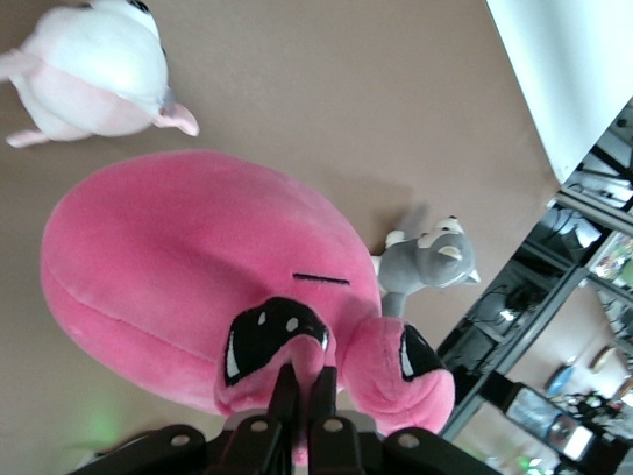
true distance pixel 226,267 to the toy at 182,269 (cm)	1.8
true distance pixel 463,91 to pixel 127,185 (cm)	72.6
true distance pixel 339,235 to pixel 475,245 (cm)	94.1
true distance pixel 516,346 to pixel 49,406 (cm)	162.9
